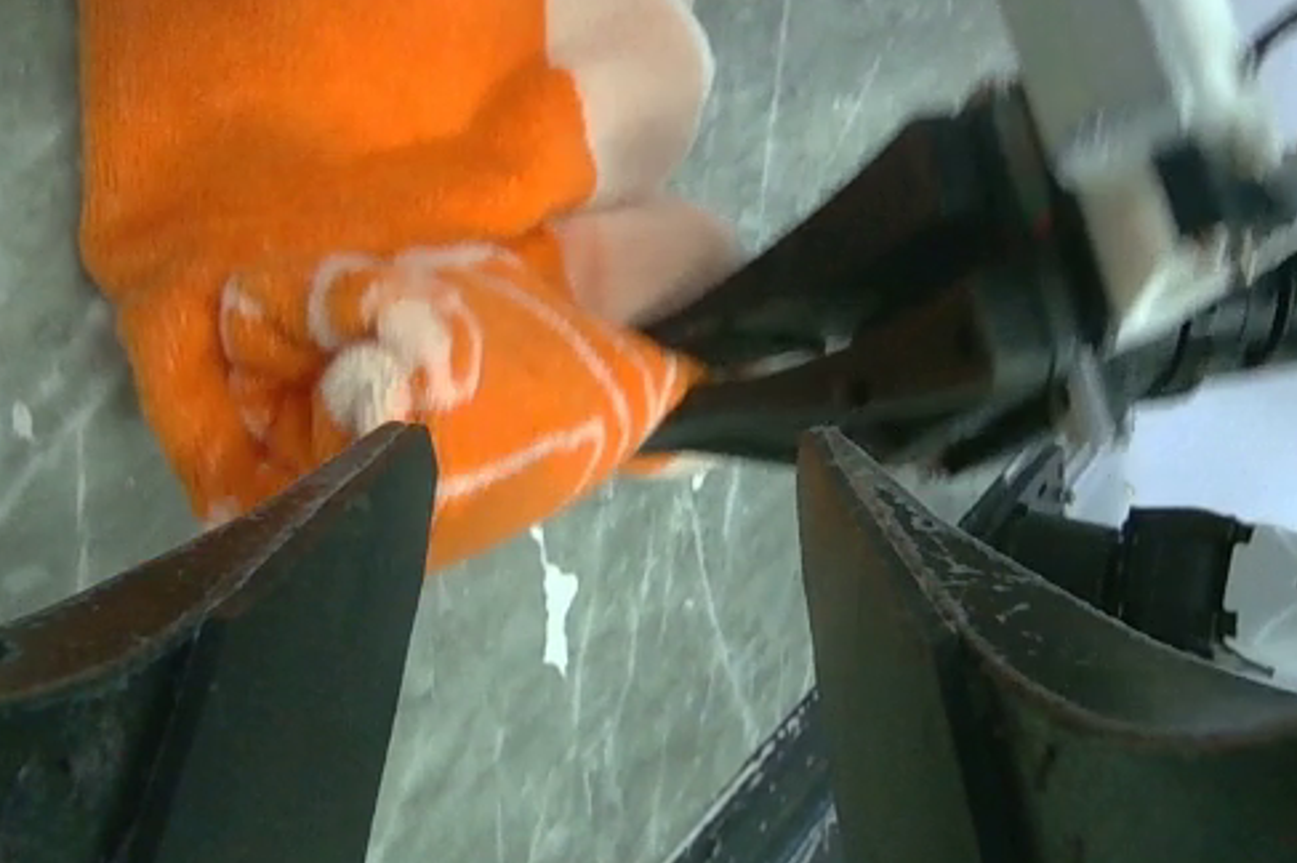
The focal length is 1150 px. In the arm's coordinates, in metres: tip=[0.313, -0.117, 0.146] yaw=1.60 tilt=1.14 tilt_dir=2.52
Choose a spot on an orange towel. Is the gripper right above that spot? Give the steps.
Orange towel: pixel (398, 65)
Spot straight below the gripper: (178, 375)
Gap right in the picture ~ 0.062 m
Gap up in the picture ~ 0.064 m
Picture right, in the arm's axes = (cos(yaw), sin(yaw)) = (cos(1.60), sin(1.60)) = (-0.029, 1.000)
Picture up, in the arm's axes = (-sin(yaw), cos(yaw)) = (-1.000, -0.029)
Move = gap right * picture right + gap up * picture up = 0.062 * (-0.029, 1.000) + 0.064 * (-1.000, -0.029) = (-0.066, 0.060) m
Target = tip + move = (0.313, -0.117) + (-0.066, 0.060) = (0.247, -0.057) m
Length of the move = sqrt((-0.066)**2 + 0.060**2) = 0.089 m
Lined up (within 0.02 m)? 0.089 >= 0.02, so no
